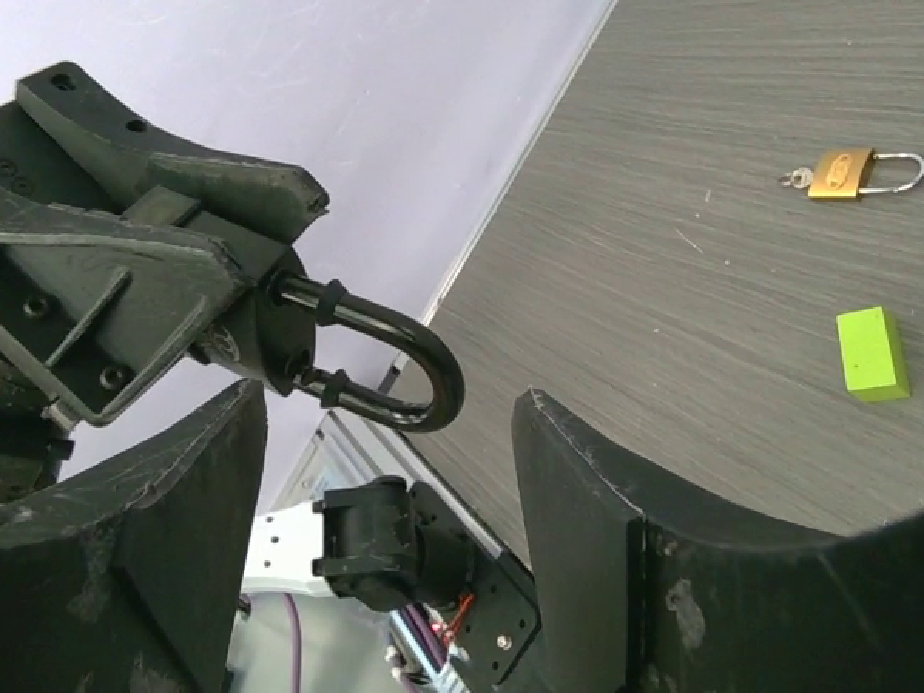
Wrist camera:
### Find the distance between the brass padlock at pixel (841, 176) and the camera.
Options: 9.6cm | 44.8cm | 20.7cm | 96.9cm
44.8cm

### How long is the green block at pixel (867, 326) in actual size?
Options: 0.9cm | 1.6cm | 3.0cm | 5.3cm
5.3cm

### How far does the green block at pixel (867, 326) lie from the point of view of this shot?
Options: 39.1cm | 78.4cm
39.1cm

